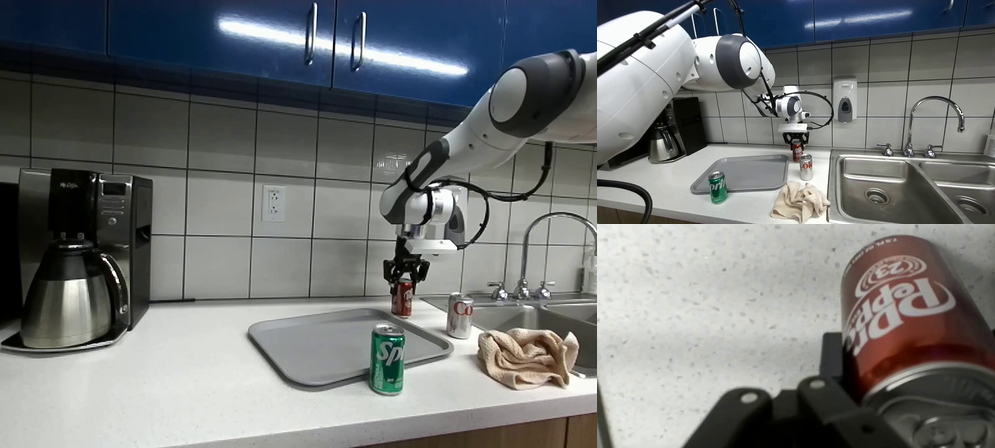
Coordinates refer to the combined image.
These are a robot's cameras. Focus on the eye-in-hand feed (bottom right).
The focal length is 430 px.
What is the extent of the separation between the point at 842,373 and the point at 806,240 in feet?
0.320

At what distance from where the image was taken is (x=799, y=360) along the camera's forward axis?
9.93 inches

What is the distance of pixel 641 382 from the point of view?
0.270 m

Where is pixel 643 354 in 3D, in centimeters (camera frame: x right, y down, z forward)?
(-8.7, 1.0, 25.9)

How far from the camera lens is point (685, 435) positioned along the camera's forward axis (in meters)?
0.291

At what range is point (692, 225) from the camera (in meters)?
0.215

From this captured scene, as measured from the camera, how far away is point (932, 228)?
20.5cm

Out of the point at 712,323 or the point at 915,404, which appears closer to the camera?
the point at 915,404

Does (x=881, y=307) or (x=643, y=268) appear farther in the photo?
(x=643, y=268)

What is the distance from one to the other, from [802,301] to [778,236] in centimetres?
3.8

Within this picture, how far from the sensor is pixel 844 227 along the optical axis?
208 millimetres

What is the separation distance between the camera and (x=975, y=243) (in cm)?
20.7

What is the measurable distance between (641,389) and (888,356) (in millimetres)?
188

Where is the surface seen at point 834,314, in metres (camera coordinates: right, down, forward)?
(0.021, -0.012, 0.234)

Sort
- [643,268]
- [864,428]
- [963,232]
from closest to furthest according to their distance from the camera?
1. [864,428]
2. [963,232]
3. [643,268]

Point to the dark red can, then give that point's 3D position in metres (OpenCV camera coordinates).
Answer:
(911,307), at (0.039, -0.010, 0.143)

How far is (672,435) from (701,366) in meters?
0.060

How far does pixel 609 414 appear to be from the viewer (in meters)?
0.286
